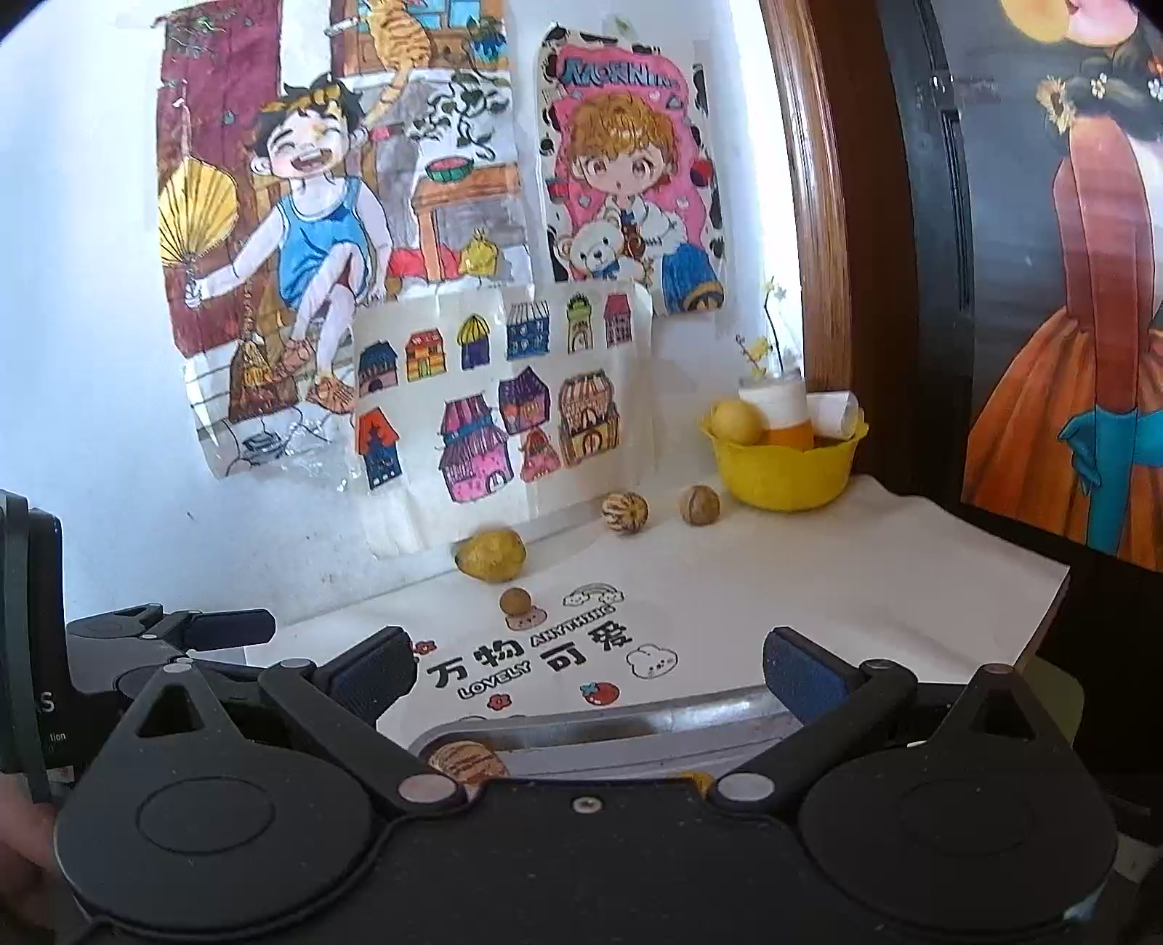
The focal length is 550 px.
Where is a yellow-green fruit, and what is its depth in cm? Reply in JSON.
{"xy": [491, 556], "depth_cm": 54.5}
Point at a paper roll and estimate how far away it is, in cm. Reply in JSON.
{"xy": [834, 411], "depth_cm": 60.9}
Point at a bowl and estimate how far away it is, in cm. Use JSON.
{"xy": [765, 477], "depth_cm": 59.4}
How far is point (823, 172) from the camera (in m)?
0.552
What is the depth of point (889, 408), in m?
0.727
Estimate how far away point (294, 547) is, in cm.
50.1
